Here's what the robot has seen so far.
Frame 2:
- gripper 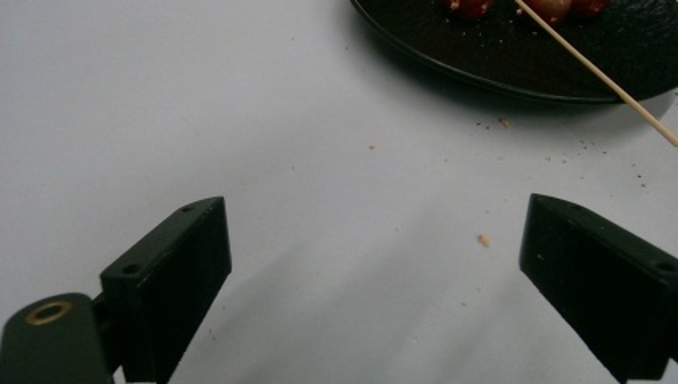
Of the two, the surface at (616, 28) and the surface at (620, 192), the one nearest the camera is the surface at (620, 192).
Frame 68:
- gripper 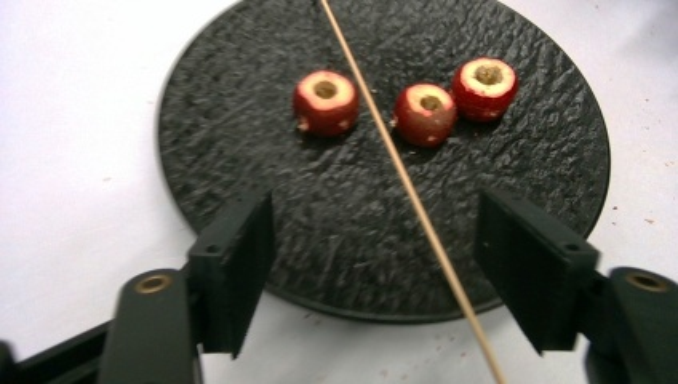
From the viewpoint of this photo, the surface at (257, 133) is 6.5 inches away.
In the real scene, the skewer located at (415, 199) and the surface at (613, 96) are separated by 5.9 inches, point to point.
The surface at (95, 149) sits 6.8 inches from the camera.
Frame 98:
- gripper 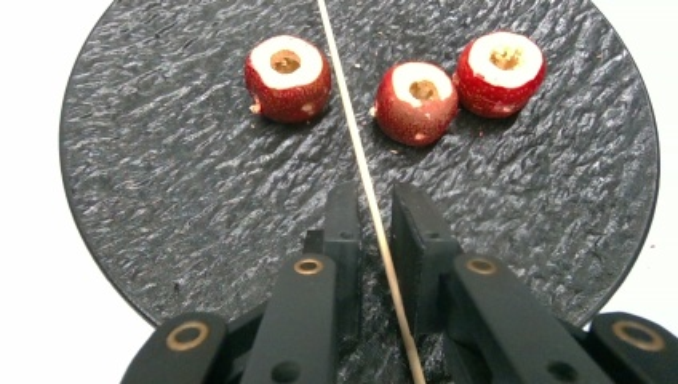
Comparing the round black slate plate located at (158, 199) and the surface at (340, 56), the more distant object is the surface at (340, 56).
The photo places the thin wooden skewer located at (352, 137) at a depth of 5.1 inches.
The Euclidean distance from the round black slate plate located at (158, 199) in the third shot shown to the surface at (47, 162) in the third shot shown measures 2.5 inches.
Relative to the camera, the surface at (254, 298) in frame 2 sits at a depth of 4.6 inches.
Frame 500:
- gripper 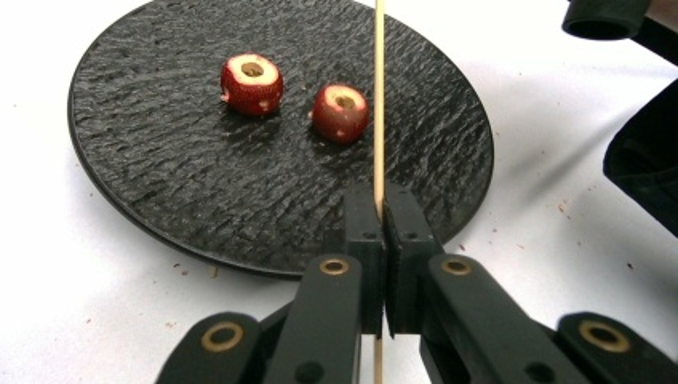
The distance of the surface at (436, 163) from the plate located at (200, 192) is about 4.5 inches.
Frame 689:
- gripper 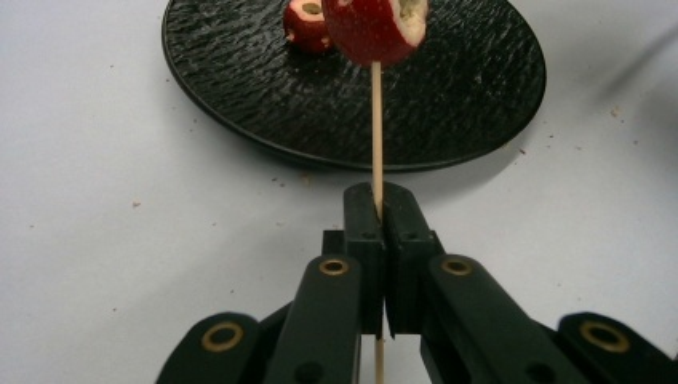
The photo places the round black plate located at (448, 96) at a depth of 7.2 inches.
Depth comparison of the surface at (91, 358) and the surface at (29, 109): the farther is the surface at (29, 109).
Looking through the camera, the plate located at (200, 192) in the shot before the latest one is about 5.5 inches away.
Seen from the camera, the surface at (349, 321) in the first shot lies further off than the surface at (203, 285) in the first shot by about 1.4 inches.
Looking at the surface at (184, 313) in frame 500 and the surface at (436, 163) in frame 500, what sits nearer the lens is the surface at (184, 313) in frame 500.
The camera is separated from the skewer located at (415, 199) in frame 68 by 6.0 inches.
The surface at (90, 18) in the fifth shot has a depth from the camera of 8.1 inches.
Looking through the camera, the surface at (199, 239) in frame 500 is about 4.8 inches away.
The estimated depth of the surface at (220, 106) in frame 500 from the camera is 7.0 inches.
